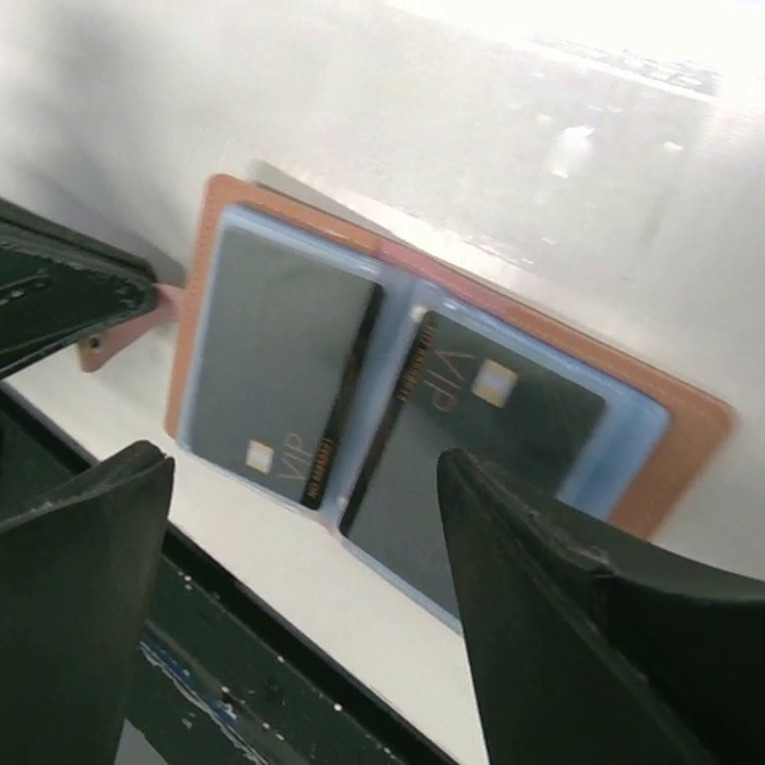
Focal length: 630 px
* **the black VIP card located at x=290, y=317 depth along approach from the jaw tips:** 6.0 centimetres
